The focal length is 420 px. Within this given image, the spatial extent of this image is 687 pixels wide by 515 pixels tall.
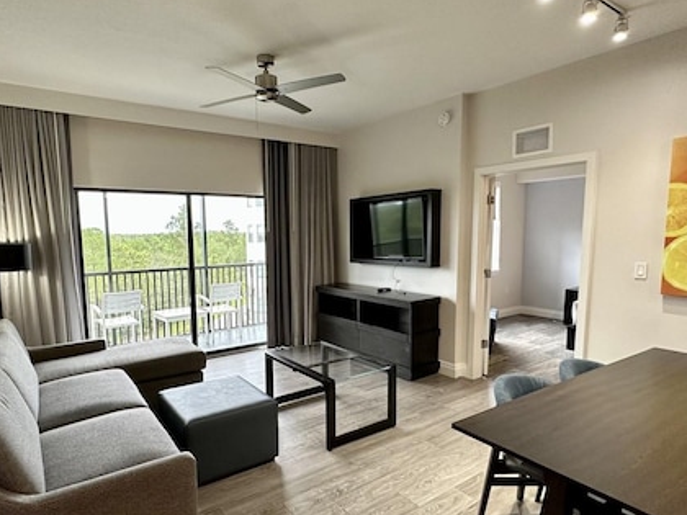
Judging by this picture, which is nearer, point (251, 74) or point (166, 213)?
point (251, 74)

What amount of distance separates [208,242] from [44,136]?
1985mm

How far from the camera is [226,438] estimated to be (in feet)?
7.87

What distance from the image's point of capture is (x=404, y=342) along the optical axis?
4213 mm

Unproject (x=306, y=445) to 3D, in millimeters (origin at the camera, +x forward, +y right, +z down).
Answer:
(2824, -267, 1298)

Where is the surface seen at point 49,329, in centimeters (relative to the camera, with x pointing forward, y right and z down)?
(364, -272, 67)

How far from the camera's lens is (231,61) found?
3090 millimetres

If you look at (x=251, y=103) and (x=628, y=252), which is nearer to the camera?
(x=628, y=252)

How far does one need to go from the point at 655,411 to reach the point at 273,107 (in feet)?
12.6

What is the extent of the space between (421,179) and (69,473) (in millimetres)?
3863

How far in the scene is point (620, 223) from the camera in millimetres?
3270

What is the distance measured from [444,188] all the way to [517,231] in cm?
355

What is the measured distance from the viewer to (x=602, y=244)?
337 cm

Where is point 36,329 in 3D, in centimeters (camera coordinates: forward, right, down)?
(359, -281, 66)

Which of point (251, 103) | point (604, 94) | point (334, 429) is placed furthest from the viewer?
point (251, 103)

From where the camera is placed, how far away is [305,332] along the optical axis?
5331mm

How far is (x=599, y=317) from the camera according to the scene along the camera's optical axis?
3389 mm

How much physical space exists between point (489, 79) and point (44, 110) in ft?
12.6

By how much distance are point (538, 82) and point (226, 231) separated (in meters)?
3.58

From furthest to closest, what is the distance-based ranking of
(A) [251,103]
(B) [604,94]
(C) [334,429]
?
1. (A) [251,103]
2. (B) [604,94]
3. (C) [334,429]

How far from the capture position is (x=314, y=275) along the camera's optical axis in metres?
5.39

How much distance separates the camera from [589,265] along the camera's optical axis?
343 cm

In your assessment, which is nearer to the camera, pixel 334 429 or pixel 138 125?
pixel 334 429
